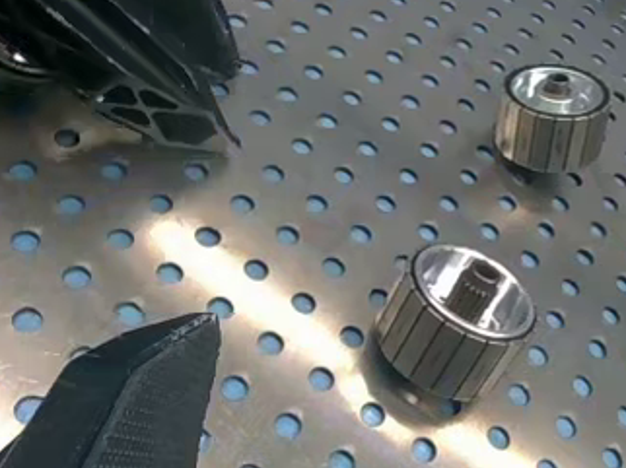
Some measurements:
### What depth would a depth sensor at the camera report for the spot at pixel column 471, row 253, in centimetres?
19.9

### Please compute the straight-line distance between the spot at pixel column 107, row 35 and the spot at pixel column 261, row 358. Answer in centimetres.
8.2

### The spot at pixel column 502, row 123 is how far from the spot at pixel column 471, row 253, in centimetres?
7.3

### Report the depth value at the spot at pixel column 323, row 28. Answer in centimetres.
27.5

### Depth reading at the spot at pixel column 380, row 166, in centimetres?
24.2

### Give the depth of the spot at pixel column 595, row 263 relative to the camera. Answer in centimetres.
24.5

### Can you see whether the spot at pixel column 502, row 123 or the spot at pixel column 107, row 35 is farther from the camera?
spot at pixel column 502, row 123

